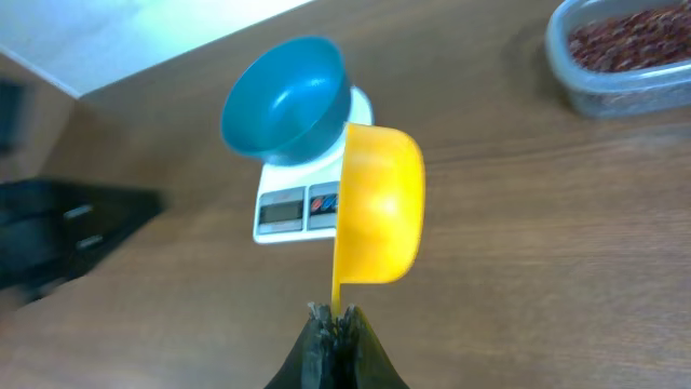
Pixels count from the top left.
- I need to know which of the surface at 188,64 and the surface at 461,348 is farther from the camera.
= surface at 188,64
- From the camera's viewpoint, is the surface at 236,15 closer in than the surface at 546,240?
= No.
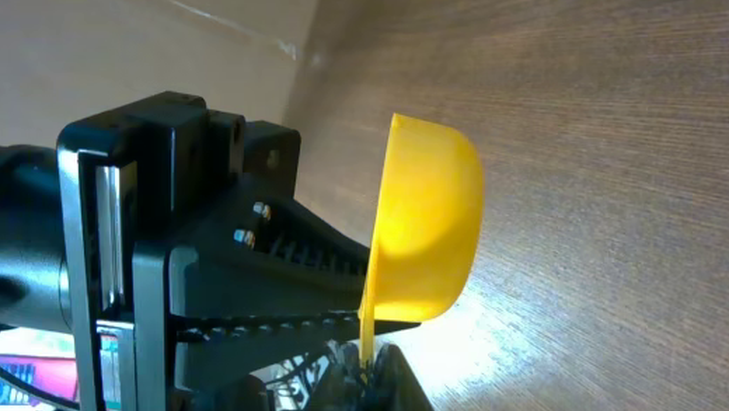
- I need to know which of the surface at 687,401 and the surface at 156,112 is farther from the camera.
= surface at 687,401
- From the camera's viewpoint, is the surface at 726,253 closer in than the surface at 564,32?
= Yes.
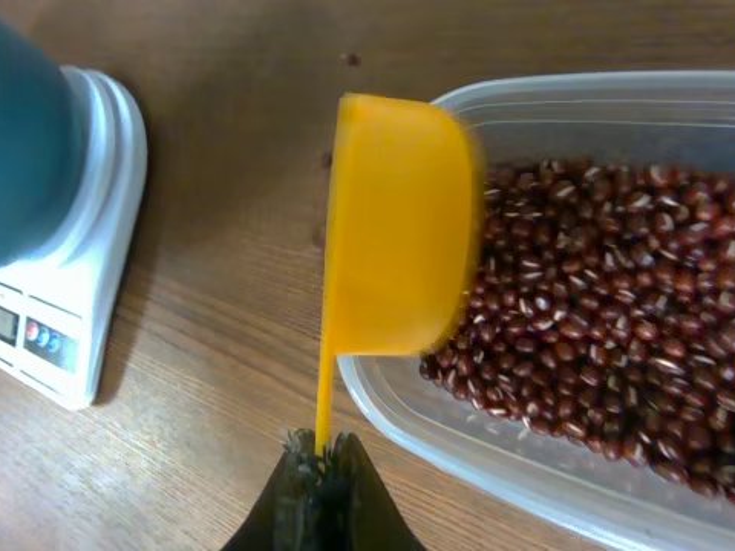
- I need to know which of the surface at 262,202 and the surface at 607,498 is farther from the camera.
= surface at 262,202
